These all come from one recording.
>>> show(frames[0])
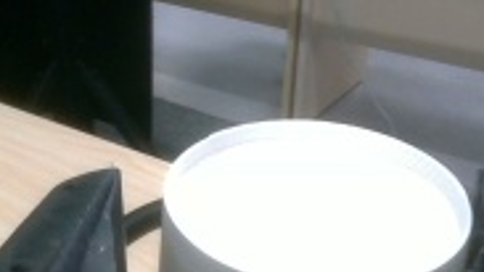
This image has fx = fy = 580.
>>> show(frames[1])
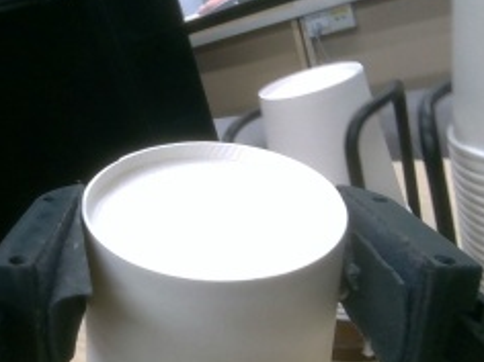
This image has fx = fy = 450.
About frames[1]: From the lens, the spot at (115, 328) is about 7.9 centimetres away.
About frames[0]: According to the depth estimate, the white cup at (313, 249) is 8.1 centimetres from the camera.
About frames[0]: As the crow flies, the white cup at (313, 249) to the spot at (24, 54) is 152.5 centimetres.
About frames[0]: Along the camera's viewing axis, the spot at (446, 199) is 9.4 centimetres out.
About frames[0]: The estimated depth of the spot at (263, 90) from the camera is 201.8 centimetres.
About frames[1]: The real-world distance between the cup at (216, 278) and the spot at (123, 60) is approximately 154.5 centimetres.
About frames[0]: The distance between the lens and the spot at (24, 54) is 148.0 centimetres.
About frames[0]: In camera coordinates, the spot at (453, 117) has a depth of 187.5 centimetres.
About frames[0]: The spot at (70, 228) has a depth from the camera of 7.9 centimetres.
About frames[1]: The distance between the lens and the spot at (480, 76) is 18.3 centimetres.
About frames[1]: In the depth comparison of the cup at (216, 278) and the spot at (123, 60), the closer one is the cup at (216, 278).
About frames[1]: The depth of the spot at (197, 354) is 7.6 centimetres.
